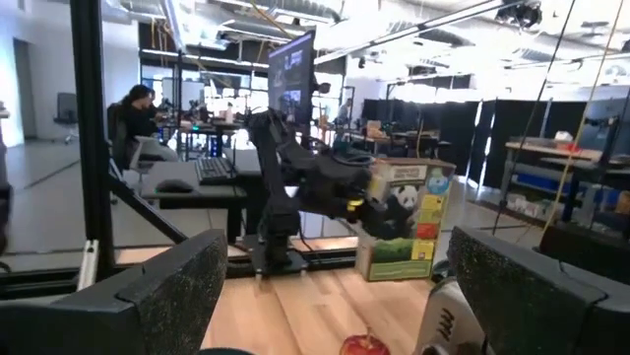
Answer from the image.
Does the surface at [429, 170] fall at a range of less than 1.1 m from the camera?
yes
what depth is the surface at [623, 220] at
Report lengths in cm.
about 253.2 cm
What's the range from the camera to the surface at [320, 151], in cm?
about 57.0 cm
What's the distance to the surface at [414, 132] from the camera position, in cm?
about 504.2 cm
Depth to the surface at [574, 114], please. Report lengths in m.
about 4.208 m
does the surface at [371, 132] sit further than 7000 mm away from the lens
no
